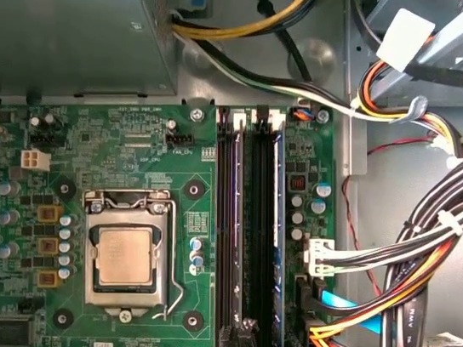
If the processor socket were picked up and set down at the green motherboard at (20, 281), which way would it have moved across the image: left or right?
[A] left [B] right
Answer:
[A] left
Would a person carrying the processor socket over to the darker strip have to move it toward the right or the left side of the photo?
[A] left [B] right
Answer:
[B] right
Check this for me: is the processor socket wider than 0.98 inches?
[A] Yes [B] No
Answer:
[A] Yes
